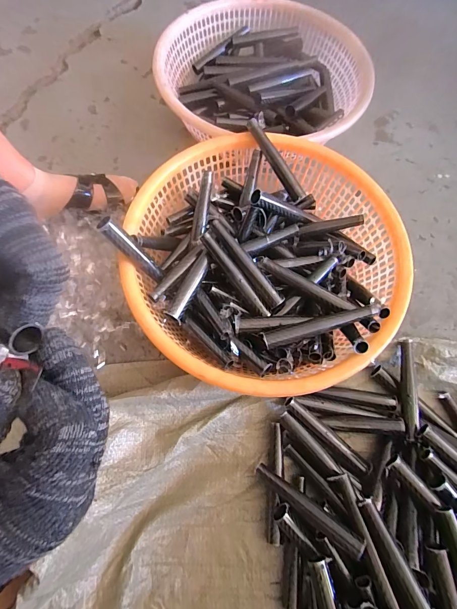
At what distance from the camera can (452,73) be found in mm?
806

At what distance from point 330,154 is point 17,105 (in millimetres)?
674

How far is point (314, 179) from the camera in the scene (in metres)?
0.56

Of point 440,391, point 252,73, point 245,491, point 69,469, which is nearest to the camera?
point 69,469

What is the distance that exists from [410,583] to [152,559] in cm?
30.5

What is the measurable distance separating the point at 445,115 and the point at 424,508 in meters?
0.80

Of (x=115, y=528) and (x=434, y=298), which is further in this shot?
(x=434, y=298)

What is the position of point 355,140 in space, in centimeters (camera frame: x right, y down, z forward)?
(28.1, -36.2, 72.1)

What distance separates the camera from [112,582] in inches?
15.66

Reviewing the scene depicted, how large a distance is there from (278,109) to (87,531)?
722 millimetres

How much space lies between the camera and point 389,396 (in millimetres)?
496

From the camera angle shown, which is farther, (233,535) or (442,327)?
(442,327)

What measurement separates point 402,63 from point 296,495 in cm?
98.7

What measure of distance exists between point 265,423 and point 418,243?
0.45 metres

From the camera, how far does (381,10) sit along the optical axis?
887 millimetres

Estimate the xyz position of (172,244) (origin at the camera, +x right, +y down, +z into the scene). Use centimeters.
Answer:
(-8.8, -9.5, 51.8)

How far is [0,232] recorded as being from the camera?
6.60 inches

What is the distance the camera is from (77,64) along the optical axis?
0.77 meters

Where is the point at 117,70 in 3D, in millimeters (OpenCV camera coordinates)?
(-258, -546, 763)

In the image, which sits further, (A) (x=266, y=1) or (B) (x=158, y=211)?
(A) (x=266, y=1)

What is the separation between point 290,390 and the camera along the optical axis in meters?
0.40

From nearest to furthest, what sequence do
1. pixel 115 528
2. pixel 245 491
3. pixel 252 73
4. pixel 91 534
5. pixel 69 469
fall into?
pixel 69 469 < pixel 91 534 < pixel 115 528 < pixel 245 491 < pixel 252 73

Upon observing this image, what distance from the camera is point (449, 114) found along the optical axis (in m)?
0.75
